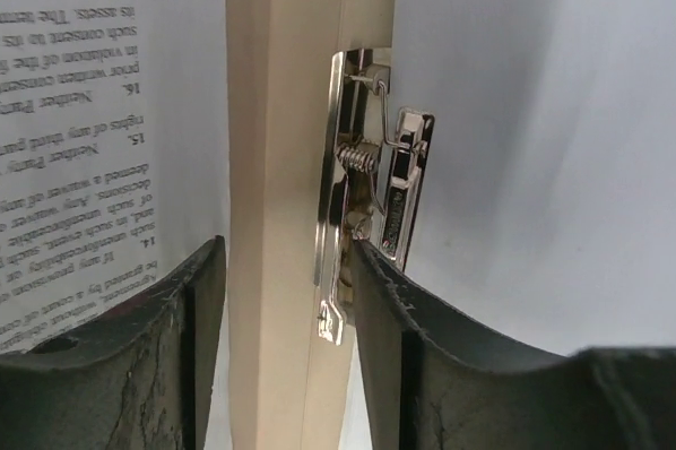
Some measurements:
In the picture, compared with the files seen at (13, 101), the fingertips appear lower.
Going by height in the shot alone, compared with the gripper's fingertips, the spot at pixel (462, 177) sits higher.
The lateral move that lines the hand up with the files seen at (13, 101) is 5.8 centimeters left.
